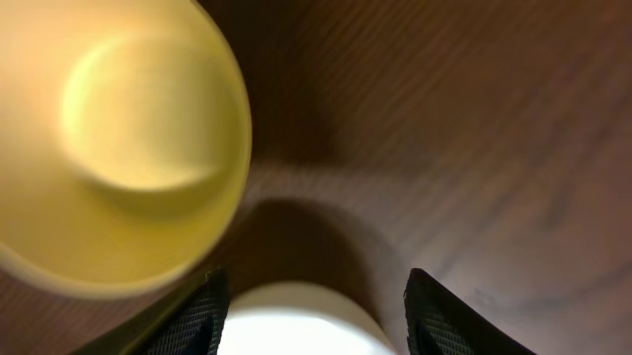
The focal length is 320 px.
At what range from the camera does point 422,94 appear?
142 mm

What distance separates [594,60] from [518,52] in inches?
1.25

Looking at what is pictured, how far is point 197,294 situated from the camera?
0.082 m

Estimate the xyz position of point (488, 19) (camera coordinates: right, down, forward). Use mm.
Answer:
(75, -67, 136)

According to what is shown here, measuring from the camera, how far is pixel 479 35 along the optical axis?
0.137 metres

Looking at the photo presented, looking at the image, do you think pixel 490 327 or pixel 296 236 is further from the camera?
pixel 296 236

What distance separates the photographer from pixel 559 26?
13.5 centimetres

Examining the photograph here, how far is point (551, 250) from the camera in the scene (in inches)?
5.83

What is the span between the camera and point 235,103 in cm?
14.8

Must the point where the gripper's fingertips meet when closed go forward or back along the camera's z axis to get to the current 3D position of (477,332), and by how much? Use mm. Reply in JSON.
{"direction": "back", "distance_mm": 35}

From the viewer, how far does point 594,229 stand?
0.145 metres

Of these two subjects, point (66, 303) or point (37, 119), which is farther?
point (66, 303)

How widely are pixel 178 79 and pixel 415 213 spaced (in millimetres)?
127

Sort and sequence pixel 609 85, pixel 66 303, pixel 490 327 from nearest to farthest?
pixel 490 327, pixel 609 85, pixel 66 303

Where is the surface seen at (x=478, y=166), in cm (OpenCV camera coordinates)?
(7.5, -0.5, 14.5)

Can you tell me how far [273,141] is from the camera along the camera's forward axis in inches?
5.90

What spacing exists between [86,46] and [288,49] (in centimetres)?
9.2

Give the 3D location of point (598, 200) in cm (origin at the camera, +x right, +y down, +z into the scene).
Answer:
(12.9, 1.1, 14.4)

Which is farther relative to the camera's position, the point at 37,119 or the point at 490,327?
the point at 37,119

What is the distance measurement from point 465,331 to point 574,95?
0.132m

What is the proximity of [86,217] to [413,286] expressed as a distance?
15.2 cm

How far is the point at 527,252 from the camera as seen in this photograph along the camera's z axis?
0.149 metres

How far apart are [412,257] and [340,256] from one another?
3.4cm

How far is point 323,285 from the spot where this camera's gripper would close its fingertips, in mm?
66

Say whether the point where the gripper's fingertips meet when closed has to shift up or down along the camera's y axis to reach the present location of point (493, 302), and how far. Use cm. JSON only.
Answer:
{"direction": "down", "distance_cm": 2.6}

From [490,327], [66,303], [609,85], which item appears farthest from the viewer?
[66,303]

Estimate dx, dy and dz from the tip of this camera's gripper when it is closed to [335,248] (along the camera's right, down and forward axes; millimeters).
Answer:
(11, 0, 60)
